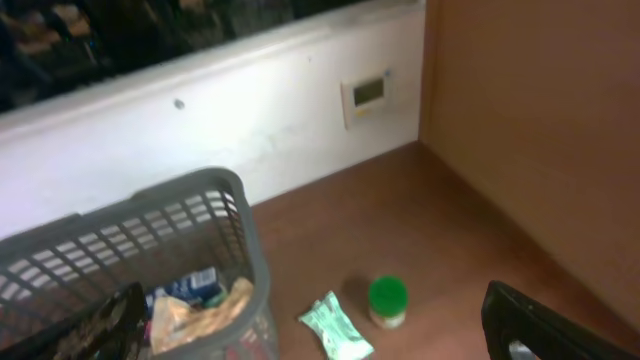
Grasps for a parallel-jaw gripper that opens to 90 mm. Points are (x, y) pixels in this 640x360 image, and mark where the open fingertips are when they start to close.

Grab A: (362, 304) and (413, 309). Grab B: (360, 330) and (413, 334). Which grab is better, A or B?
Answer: A

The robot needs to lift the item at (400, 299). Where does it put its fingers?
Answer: [[363, 298], [412, 304]]

